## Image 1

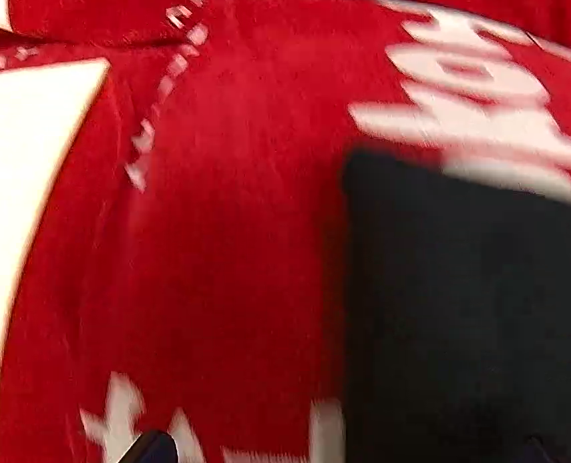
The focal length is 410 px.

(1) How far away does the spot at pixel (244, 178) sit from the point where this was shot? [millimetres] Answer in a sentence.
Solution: I'd say 251 millimetres.
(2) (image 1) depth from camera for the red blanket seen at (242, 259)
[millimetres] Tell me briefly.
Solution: 223 millimetres from the camera.
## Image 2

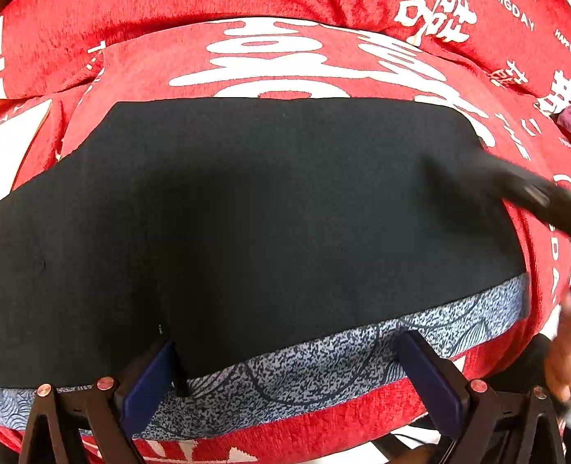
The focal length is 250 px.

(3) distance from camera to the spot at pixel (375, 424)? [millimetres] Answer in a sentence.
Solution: I'd estimate 134 millimetres.
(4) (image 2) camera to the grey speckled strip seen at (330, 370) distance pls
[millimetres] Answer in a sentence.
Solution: It's about 99 millimetres away.
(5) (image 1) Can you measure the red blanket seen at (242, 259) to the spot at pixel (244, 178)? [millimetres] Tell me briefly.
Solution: 56 millimetres or so.
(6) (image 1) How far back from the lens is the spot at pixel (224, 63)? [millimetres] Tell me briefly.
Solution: 322 millimetres, roughly.
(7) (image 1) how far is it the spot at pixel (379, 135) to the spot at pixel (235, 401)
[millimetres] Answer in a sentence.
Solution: My estimate is 184 millimetres.
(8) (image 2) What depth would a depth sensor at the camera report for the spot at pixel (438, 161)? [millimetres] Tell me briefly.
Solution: 137 millimetres or so.
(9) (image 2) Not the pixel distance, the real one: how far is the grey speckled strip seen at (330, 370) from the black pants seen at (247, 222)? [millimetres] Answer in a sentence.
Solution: The distance is about 76 millimetres.
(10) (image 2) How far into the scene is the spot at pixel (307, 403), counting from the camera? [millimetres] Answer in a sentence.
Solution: That's 99 millimetres.
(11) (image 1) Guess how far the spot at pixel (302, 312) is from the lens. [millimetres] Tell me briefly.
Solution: Roughly 204 millimetres from the viewpoint.
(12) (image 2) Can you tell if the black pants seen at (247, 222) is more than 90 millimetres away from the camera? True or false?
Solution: True
